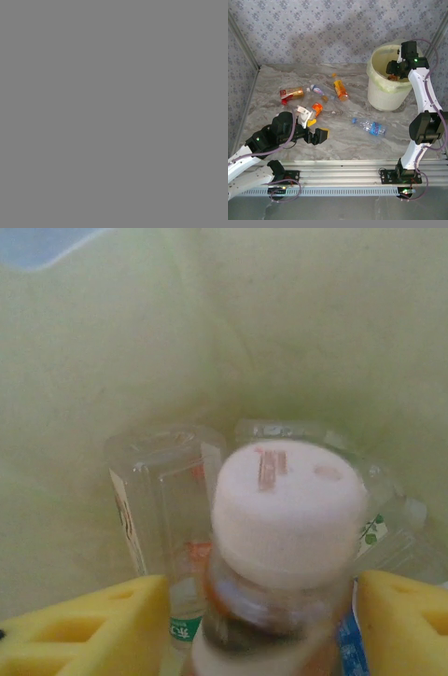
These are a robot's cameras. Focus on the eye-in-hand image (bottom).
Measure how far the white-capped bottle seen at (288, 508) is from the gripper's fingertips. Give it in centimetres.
2.9 centimetres
